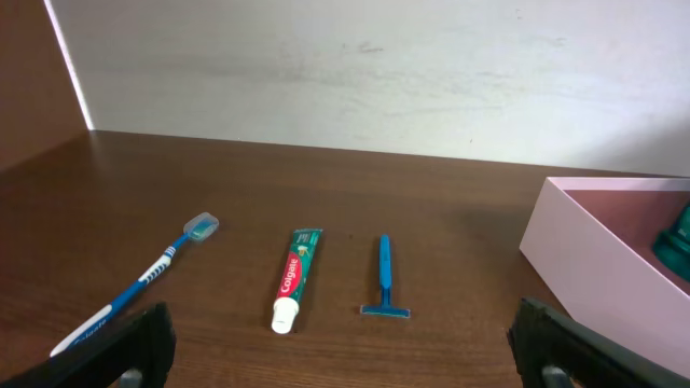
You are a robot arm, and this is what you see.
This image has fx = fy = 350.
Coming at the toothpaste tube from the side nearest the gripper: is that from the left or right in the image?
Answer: right
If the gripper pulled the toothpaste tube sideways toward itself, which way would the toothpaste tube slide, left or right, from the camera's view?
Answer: right
